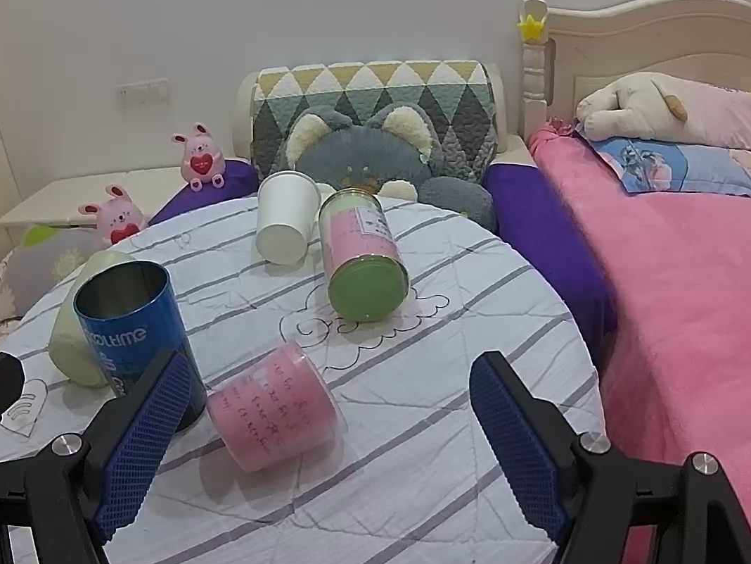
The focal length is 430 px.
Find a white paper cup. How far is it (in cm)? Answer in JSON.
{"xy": [287, 216], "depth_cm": 43.0}
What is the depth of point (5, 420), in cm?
26.8
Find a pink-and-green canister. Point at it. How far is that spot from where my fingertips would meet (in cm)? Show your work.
Where the fingertips would meet: pixel (332, 363), depth ≈ 12.9 cm
Pink-and-green canister: pixel (362, 255), depth ≈ 32.8 cm
Ahead = object depth - fingertip depth = 32.8 - 12.9 = 19.9 cm
Right of the fingertips ≈ 2.4 cm
Down from the fingertips ≈ -2.8 cm
Total distance = √(ahead² + right² + down²) = √(19.9² + 2.4² + (-2.8)²) = 20.2 cm
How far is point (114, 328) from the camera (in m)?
0.219
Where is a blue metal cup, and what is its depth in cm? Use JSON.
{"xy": [139, 332], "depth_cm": 22.7}
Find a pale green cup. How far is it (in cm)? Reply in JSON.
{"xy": [71, 351], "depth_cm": 28.2}
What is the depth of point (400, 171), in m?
0.973
